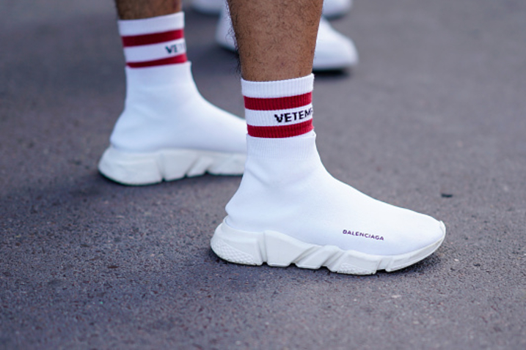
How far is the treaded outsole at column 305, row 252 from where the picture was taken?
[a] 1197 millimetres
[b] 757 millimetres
[a]
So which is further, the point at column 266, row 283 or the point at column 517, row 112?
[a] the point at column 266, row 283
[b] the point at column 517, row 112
[b]
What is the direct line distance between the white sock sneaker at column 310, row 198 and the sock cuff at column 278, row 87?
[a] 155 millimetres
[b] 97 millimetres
[a]
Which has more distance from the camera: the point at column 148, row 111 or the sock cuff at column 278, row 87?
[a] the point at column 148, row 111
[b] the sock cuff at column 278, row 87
[a]
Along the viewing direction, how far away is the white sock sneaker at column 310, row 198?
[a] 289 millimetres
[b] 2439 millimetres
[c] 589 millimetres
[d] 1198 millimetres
[d]
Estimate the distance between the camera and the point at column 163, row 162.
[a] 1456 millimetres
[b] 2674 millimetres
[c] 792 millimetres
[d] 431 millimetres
[a]
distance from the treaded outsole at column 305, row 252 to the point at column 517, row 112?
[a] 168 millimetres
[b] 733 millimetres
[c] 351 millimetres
[b]
